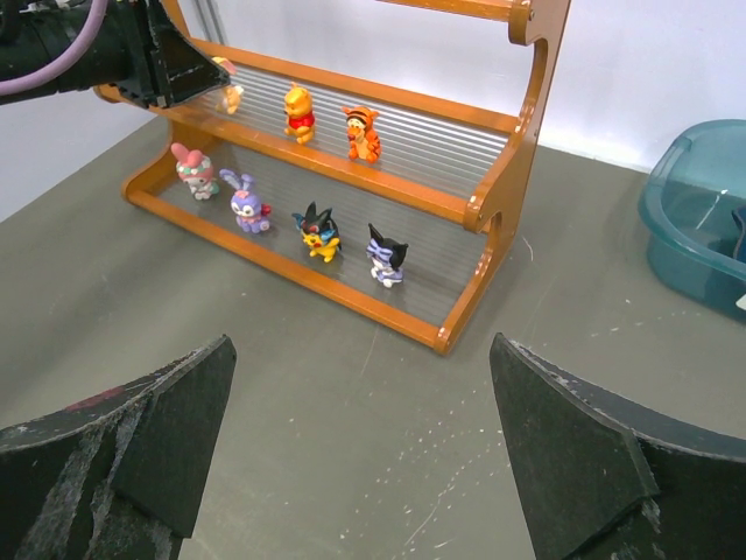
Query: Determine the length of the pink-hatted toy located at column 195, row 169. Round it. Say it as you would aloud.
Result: Three inches
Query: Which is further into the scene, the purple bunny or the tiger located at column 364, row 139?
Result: The purple bunny
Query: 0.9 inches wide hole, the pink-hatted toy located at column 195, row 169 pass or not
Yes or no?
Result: No
